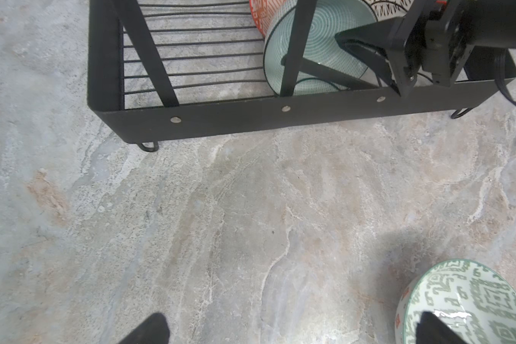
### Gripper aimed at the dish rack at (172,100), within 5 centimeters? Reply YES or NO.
NO

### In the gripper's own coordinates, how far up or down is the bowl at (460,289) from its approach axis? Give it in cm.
11 down

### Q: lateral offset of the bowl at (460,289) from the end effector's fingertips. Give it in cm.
16 right

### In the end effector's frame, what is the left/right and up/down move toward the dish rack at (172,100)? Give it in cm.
9 left, then 5 up

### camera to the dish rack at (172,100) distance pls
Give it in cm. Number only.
20

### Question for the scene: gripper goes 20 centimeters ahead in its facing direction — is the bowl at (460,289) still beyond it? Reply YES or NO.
NO

